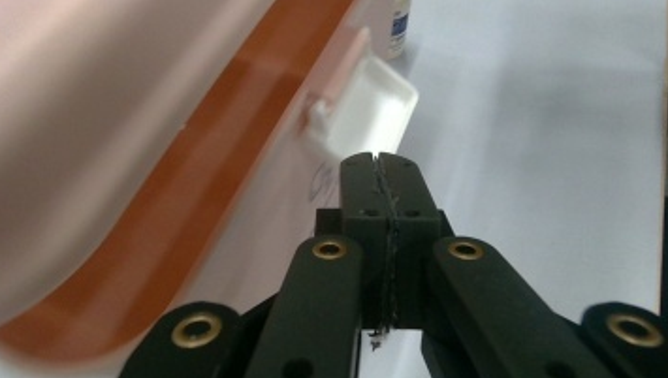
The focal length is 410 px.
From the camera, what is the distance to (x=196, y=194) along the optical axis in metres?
0.252

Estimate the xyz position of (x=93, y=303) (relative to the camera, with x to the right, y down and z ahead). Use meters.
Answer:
(-0.128, 0.061, 0.219)

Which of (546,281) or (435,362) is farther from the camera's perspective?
(546,281)

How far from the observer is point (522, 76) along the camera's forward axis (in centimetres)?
30.1

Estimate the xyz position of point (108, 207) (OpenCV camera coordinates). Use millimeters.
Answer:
(-38, 3, 69)

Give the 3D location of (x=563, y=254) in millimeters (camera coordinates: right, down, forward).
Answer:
(132, 38, 229)

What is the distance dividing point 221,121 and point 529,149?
208 mm

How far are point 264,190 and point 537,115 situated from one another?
23.5cm

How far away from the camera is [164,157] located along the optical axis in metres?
0.267

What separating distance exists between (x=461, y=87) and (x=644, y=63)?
0.490 feet

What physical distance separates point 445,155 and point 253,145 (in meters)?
0.126

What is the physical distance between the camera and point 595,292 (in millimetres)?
218

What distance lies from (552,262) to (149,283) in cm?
22.5

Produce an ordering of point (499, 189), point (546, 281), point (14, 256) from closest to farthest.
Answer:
point (14, 256) < point (546, 281) < point (499, 189)

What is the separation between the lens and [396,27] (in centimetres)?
28.3

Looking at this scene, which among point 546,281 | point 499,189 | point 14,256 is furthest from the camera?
point 499,189

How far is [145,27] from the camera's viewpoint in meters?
0.072

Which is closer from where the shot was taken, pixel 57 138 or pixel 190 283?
pixel 57 138

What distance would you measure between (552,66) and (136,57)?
31.6 centimetres

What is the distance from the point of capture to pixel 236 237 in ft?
0.373

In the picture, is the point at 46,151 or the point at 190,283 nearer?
the point at 46,151

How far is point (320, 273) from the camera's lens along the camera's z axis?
0.227ft

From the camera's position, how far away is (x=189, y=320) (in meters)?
0.062
